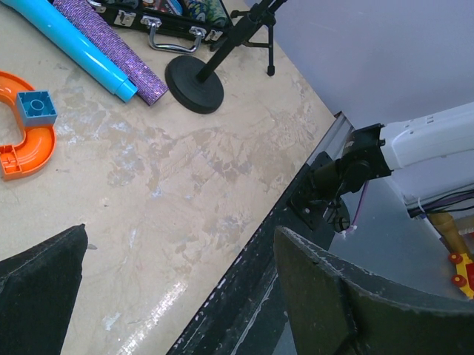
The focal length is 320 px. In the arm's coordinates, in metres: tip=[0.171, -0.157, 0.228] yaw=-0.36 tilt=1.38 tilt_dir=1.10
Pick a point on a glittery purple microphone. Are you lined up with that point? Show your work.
Glittery purple microphone: pixel (81, 15)
Going straight down, the gripper lands at: (69, 297)
Offset right in the picture ≈ -0.061 m, after correcting for the viewing angle (in raw pixels, the point is right of the landing spot)
Offset up in the picture ≈ 0.344 m
Picture right, in the arm's axes = (cos(yaw), sin(yaw)) = (cos(-0.36), sin(-0.36)) = (0.936, -0.352)
Picture up, in the arm's axes = (-sin(yaw), cos(yaw)) = (0.352, 0.936)
Move = offset right × picture right + offset up × picture up = -0.061 × (0.936, -0.352) + 0.344 × (0.352, 0.936) = (0.064, 0.343) m
New position = tip + move = (0.171, -0.157) + (0.064, 0.343) = (0.235, 0.186) m
Length of the move = √(0.064² + 0.343²) = 0.349 m
Lined up (within 0.02 m)? 0.349 ≥ 0.02, so no
